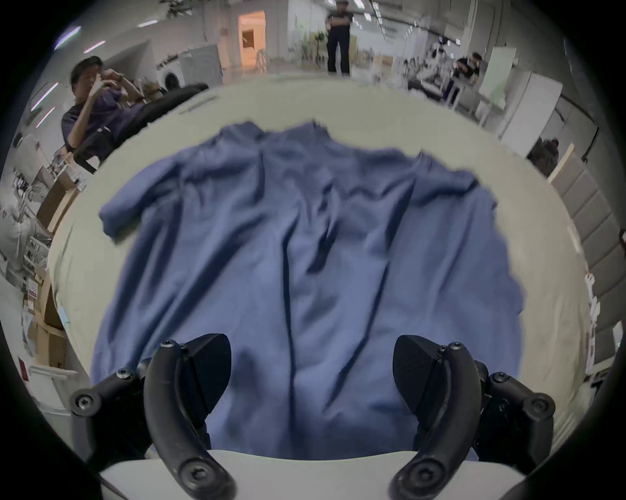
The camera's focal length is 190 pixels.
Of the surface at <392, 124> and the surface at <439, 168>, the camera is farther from the surface at <392, 124>.
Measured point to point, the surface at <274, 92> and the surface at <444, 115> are 50.3 cm apart.
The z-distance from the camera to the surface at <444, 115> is 37.7 cm.
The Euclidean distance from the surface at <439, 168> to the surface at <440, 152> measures 5.9 cm.
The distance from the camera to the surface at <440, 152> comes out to 23.6 cm.
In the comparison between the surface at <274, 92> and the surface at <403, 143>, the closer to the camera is the surface at <403, 143>.
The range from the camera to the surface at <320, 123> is 24.6 cm.
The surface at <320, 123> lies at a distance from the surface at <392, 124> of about 13.8 cm.
